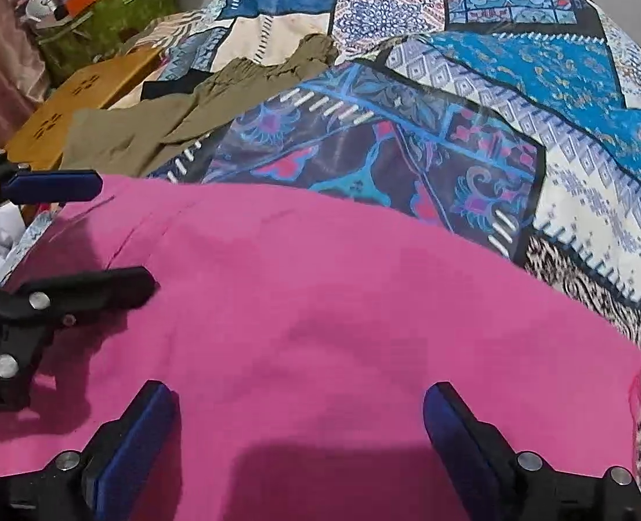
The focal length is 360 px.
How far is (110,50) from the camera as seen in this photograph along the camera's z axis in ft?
3.62

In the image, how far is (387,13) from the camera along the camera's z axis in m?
0.44

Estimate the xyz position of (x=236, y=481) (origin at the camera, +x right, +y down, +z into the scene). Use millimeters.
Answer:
(-25, 67, 92)

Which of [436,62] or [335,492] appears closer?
[335,492]

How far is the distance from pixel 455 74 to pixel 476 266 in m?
0.16

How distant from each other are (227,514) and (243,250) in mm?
95

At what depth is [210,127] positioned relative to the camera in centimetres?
29.2

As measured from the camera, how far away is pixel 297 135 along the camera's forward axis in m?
0.21

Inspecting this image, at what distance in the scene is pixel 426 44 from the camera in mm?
223

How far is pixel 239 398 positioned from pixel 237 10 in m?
0.63

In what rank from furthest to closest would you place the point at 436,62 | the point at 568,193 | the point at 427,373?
the point at 436,62 > the point at 568,193 > the point at 427,373

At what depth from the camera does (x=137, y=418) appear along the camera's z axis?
0.08 m

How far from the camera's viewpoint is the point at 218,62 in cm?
45.7

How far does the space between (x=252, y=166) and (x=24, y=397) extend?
176mm

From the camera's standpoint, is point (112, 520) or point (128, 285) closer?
point (112, 520)

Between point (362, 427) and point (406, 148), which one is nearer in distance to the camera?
point (362, 427)

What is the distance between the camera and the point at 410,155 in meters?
0.21

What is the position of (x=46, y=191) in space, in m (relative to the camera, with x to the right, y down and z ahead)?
(-0.141, -0.041, 0.145)

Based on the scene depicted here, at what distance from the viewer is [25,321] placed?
0.08 m

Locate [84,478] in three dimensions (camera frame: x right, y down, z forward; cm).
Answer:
(-5.2, 4.7, 5.6)

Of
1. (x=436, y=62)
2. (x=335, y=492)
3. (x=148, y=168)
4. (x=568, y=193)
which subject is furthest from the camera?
(x=148, y=168)

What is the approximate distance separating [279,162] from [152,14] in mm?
1552

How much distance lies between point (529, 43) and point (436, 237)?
1.293 feet
